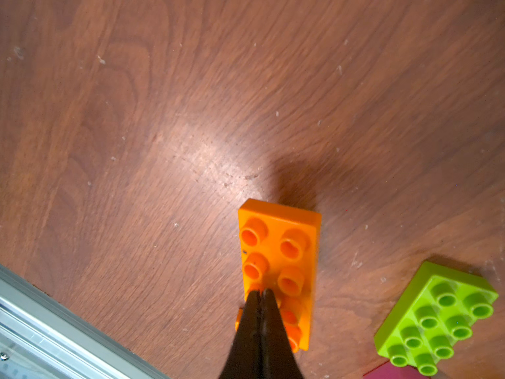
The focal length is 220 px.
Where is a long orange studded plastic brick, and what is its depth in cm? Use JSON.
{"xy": [278, 243], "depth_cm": 8.5}
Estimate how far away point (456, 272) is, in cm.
11.2
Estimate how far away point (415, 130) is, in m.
0.094
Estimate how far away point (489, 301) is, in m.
0.107
